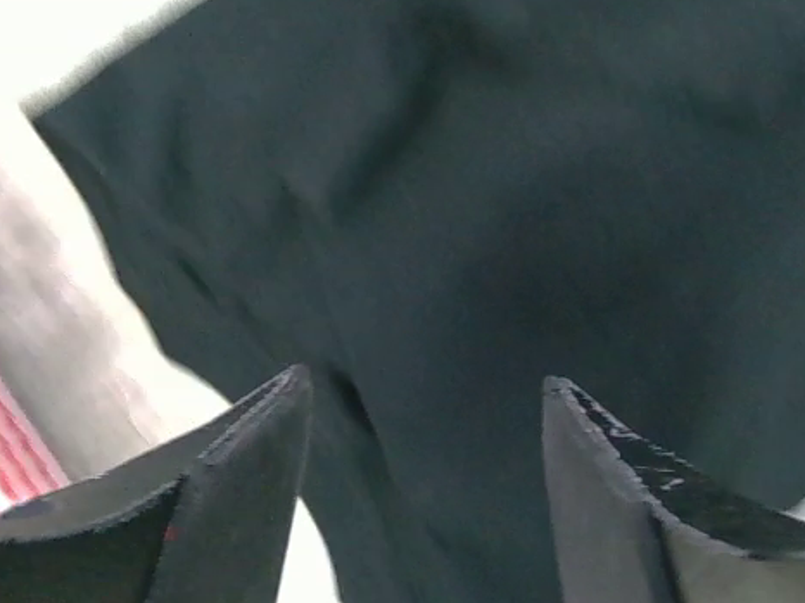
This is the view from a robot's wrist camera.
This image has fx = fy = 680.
range to the black cloth seen at (x=664, y=149) = 23.6 centimeters
fingertip-to-black cloth seen at (x=664, y=149) lateral offset = right by 7.9 centimeters
